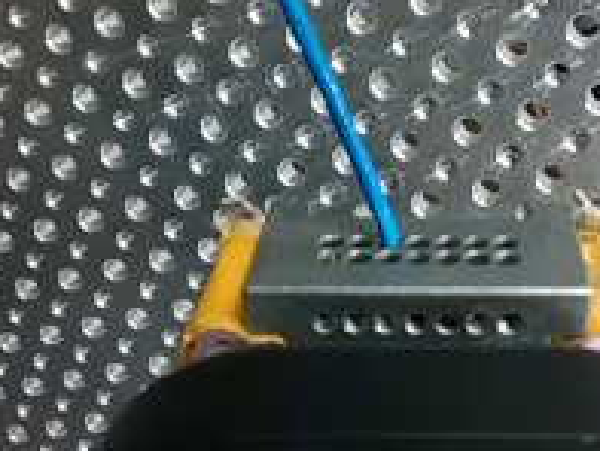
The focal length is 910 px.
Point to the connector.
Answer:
(412,306)

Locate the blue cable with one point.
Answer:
[306,19]

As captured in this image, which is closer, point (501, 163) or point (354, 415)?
point (354, 415)

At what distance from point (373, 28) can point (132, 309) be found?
14.3 centimetres

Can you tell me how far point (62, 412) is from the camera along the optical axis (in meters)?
0.377

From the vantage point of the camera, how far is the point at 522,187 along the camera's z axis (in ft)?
0.876

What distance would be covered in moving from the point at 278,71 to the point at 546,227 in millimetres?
175

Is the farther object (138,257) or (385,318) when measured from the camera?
(138,257)

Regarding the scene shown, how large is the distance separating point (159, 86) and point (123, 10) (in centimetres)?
2.5

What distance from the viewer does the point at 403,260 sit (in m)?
0.113

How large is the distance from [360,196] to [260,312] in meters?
0.179

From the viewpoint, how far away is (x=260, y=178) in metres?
0.299

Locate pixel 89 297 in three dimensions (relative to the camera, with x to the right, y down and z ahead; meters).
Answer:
(-0.075, 0.026, 0.346)

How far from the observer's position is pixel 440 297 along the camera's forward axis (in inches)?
4.26

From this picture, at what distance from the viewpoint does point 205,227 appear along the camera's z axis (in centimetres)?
31.5

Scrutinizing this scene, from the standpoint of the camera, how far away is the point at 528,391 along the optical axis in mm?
81

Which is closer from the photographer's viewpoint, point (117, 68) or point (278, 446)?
point (278, 446)

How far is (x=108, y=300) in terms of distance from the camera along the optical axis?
1.139 ft

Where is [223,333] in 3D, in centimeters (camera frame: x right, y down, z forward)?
(-0.9, 1.3, 11.1)
